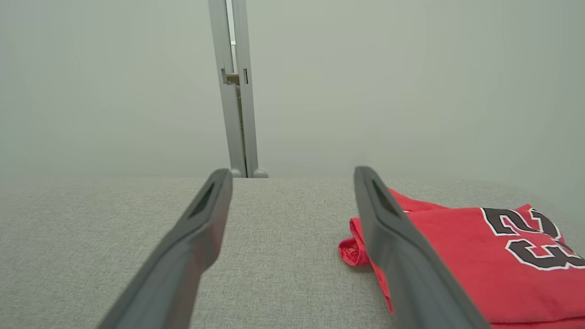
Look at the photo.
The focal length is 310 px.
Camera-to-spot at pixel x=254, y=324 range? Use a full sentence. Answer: The camera is separated from the spot at pixel x=254, y=324 by 26 centimeters.
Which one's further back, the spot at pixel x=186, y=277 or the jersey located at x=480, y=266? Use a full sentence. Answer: Out of the spot at pixel x=186, y=277 and the jersey located at x=480, y=266, the one further from the camera is the jersey located at x=480, y=266.
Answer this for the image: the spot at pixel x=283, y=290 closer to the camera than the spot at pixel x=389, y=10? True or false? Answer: True
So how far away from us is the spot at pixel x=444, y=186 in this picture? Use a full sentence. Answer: The spot at pixel x=444, y=186 appears at a camera distance of 48 centimeters.
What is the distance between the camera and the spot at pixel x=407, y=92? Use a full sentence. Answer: The spot at pixel x=407, y=92 lies at roughly 70 centimeters from the camera.
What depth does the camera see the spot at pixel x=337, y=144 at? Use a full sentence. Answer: The spot at pixel x=337, y=144 appears at a camera distance of 77 centimeters.
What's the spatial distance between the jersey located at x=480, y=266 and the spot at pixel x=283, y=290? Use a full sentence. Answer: The segment joining the jersey located at x=480, y=266 and the spot at pixel x=283, y=290 has a length of 18 centimeters.
